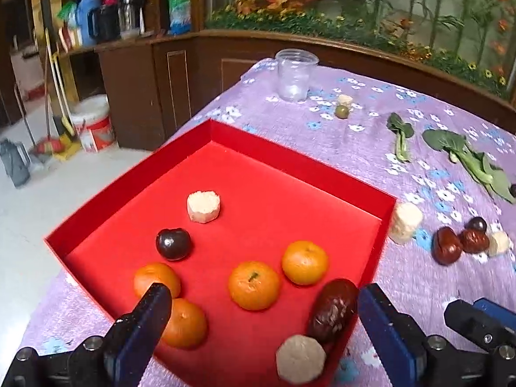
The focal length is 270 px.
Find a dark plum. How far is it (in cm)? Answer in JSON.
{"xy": [174, 244], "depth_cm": 20.5}
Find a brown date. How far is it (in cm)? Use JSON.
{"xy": [333, 309], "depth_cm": 17.1}
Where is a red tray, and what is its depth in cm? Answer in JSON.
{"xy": [222, 162], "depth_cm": 30.9}
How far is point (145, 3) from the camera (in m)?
1.14
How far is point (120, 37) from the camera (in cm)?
114.4
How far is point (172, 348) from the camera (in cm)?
16.7
